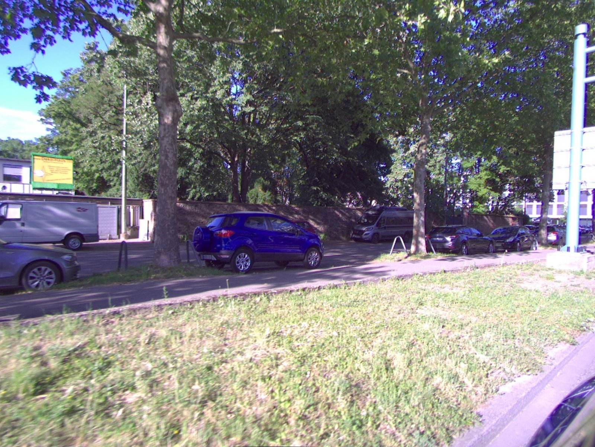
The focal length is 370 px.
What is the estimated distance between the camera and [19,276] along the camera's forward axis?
22.0 feet

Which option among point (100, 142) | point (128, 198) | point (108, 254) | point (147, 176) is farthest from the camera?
point (100, 142)

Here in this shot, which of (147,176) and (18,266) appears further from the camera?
(147,176)

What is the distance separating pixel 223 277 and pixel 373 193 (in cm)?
2953

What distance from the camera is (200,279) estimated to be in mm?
7629

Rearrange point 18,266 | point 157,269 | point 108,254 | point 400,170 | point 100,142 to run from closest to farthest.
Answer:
1. point 18,266
2. point 157,269
3. point 108,254
4. point 100,142
5. point 400,170

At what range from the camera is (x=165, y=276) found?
7.76 meters

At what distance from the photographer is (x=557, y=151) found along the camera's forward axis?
13.0 metres

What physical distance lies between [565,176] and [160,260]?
1318 centimetres

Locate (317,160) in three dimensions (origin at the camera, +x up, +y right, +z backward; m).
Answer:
(4.54, 1.44, -27.73)

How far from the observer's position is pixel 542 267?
11359 mm

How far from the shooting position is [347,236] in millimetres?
28801

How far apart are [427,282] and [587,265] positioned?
6.06 m

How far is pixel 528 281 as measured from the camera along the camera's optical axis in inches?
339

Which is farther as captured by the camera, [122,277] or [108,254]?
[108,254]

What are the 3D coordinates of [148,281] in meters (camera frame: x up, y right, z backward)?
(-1.12, -3.02, -7.33)

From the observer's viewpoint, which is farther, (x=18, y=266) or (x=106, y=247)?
(x=106, y=247)

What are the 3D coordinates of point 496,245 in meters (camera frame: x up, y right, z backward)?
(-1.02, 9.77, -18.84)

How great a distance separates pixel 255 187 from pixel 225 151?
8.20 meters

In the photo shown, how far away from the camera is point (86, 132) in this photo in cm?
2817

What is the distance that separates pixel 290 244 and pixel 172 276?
3.90 meters

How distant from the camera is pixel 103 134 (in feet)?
92.1

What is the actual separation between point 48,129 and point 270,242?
139 ft
